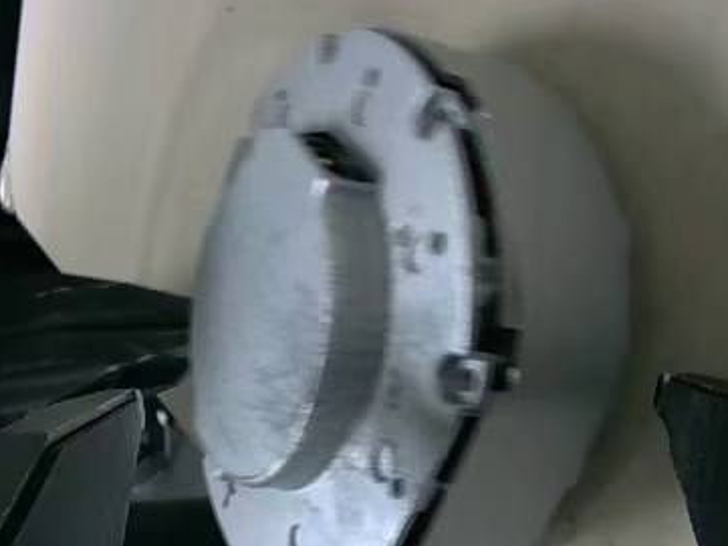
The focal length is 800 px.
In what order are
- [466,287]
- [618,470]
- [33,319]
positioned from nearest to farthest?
[466,287] → [618,470] → [33,319]

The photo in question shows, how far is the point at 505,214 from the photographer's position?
9.7 cm

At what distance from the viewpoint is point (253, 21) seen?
0.230 m

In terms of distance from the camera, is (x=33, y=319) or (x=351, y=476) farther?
(x=33, y=319)

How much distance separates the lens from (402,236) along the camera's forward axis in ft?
0.345

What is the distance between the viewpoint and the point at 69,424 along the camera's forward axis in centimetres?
7.8

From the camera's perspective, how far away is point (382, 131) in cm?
11.0

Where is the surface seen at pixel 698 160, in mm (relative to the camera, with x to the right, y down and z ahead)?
(45, -15, 111)

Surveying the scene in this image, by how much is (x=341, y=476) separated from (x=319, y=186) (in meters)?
0.041

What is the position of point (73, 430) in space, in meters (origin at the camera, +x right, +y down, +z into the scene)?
(-0.030, 0.016, 0.078)

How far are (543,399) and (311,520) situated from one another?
40 mm

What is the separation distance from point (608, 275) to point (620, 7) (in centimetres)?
4.5

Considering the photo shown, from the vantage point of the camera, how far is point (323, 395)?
0.344 feet

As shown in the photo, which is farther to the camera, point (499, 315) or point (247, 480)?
point (247, 480)

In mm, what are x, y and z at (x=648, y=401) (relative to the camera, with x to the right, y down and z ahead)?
(40, 18, 113)

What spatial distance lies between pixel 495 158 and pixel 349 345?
0.098 ft

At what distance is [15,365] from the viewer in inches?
6.25

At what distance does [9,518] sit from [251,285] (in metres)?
0.066

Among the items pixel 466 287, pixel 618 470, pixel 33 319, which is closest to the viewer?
pixel 466 287

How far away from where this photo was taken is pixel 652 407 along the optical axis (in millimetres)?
112

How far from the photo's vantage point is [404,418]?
101 millimetres

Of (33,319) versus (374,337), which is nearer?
(374,337)
